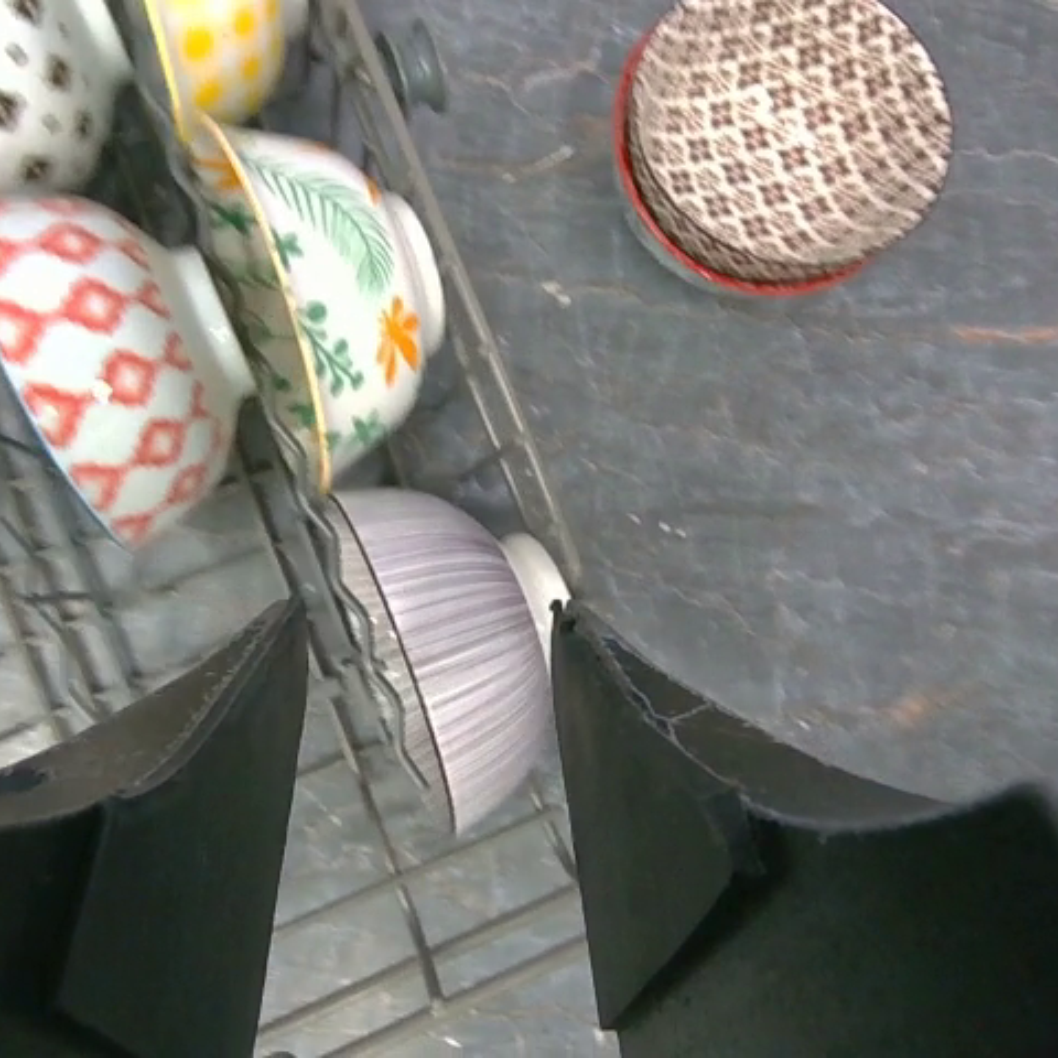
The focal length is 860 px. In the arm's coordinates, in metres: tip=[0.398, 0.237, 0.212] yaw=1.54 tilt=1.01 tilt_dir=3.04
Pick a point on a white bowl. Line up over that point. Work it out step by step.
White bowl: at (455, 600)
Spot straight below the gripper: (401, 631)
Offset right in the picture: about 0.016 m
Offset up in the picture: about 0.008 m
Picture right, in the arm's axes = (cos(yaw), sin(yaw)) = (cos(1.54), sin(1.54)) = (0.031, 1.000)
Picture up, in the arm's axes = (-sin(yaw), cos(yaw)) = (-1.000, 0.031)
Move = offset right * picture right + offset up * picture up = 0.016 * (0.031, 1.000) + 0.008 * (-1.000, 0.031) = (-0.008, 0.016) m
Goal = tip + move = (0.398, 0.237) + (-0.008, 0.016) = (0.390, 0.253) m
Length of the move = sqrt((-0.008)^2 + 0.016^2) = 0.018 m
Lined up before moving (within 0.02 m)? 0.018 < 0.02, so yes
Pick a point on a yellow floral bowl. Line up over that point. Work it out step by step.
Yellow floral bowl: at (353, 243)
Spot straight below the gripper: (401, 631)
Offset right in the picture: about -0.012 m
Offset up in the picture: about 0.105 m
Picture right, in the arm's axes = (cos(yaw), sin(yaw)) = (cos(1.54), sin(1.54)) = (0.031, 1.000)
Picture up, in the arm's axes = (-sin(yaw), cos(yaw)) = (-1.000, 0.031)
Move = offset right * picture right + offset up * picture up = -0.012 * (0.031, 1.000) + 0.105 * (-1.000, 0.031) = (-0.105, -0.009) m
Goal = tip + move = (0.398, 0.237) + (-0.105, -0.009) = (0.293, 0.228) m
Length of the move = sqrt((-0.105)^2 + (-0.009)^2) = 0.105 m
Lined up before moving (within 0.02 m)? 0.105 >= 0.02, so no
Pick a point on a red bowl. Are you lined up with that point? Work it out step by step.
Red bowl: at (646, 230)
Spot straight below the gripper: (401, 631)
Offset right in the picture: about 0.095 m
Offset up in the picture: about 0.145 m
Picture right, in the arm's axes = (cos(yaw), sin(yaw)) = (cos(1.54), sin(1.54)) = (0.031, 1.000)
Picture up, in the arm's axes = (-sin(yaw), cos(yaw)) = (-1.000, 0.031)
Move = offset right * picture right + offset up * picture up = 0.095 * (0.031, 1.000) + 0.145 * (-1.000, 0.031) = (-0.142, 0.099) m
Goal = tip + move = (0.398, 0.237) + (-0.142, 0.099) = (0.256, 0.336) m
Length of the move = sqrt((-0.142)^2 + 0.099^2) = 0.173 m
Lined up (within 0.02 m)? 0.173 >= 0.02, so no
